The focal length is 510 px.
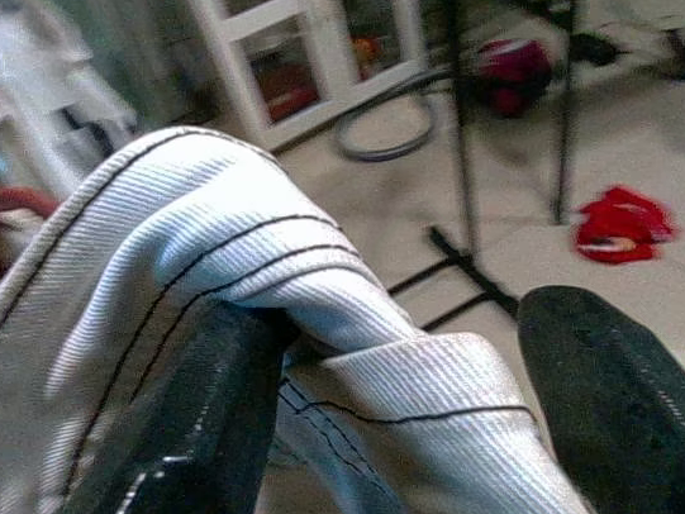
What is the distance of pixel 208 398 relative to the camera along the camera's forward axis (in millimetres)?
65

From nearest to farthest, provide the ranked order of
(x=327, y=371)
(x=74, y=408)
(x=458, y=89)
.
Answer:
(x=327, y=371), (x=74, y=408), (x=458, y=89)

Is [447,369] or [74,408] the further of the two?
[74,408]

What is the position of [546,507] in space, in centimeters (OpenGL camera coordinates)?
(2.8, -3.4, -6.7)

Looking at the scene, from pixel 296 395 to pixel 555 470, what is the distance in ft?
0.16

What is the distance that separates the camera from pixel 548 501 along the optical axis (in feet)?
0.22

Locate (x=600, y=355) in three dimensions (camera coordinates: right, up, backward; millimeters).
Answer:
(37, -14, -72)

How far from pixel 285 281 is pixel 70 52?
847mm

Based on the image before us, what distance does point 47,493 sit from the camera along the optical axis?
11.3cm

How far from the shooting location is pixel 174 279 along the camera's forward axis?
9.1cm

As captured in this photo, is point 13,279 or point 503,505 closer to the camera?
point 503,505

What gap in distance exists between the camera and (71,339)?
9.6 centimetres

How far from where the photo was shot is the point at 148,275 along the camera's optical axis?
91mm

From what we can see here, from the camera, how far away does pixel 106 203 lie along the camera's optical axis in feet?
0.29

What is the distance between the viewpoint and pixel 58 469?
0.11m

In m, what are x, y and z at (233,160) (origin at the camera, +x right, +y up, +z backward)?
(-0.019, 0.017, -0.089)

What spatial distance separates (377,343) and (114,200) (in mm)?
51

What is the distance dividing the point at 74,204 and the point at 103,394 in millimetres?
39

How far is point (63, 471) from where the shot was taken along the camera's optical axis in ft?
0.37

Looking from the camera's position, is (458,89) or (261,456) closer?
(261,456)

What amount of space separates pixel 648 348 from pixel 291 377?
0.198ft

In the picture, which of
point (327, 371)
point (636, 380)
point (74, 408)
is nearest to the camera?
point (636, 380)

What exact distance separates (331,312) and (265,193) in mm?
23
